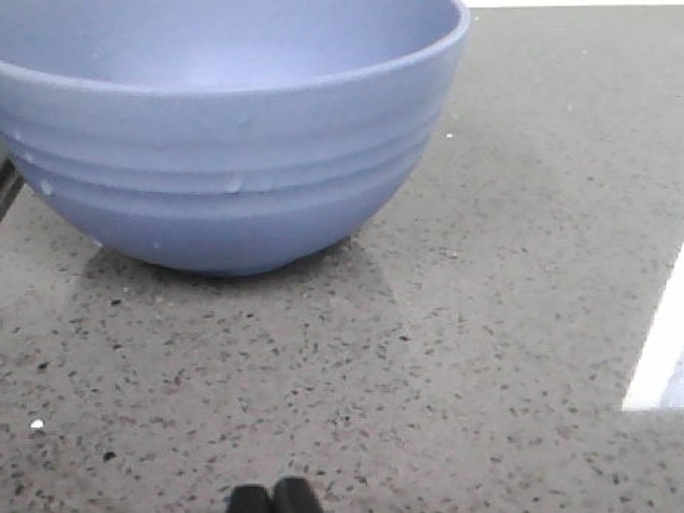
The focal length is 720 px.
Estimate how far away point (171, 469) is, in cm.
16.9
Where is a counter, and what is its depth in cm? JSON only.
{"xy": [243, 428], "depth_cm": 18.0}
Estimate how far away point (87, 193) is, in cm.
18.8
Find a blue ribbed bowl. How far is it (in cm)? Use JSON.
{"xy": [215, 124], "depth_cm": 16.3}
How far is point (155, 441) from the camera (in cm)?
17.6
